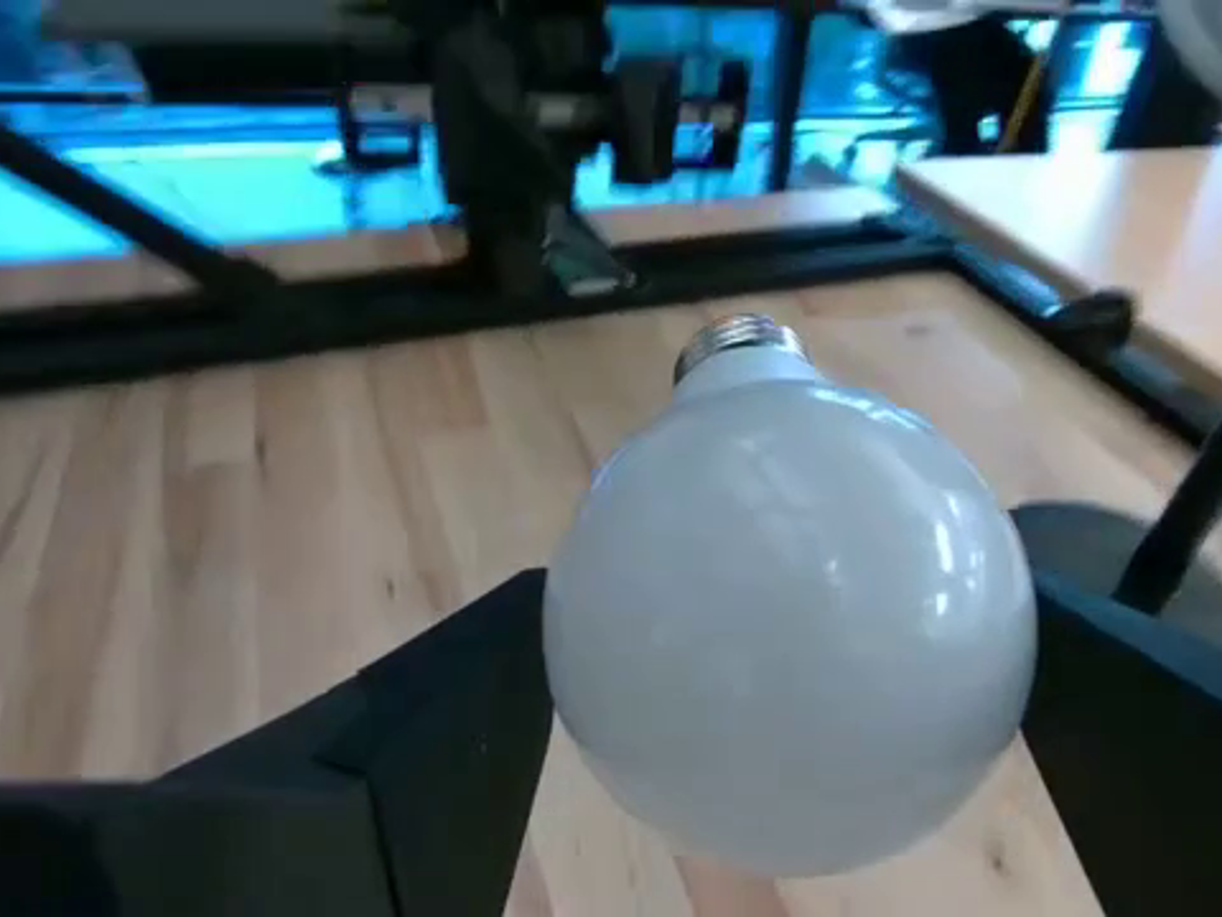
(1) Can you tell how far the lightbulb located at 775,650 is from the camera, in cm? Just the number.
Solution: 8.0
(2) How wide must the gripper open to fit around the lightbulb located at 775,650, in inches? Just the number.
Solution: 2.1
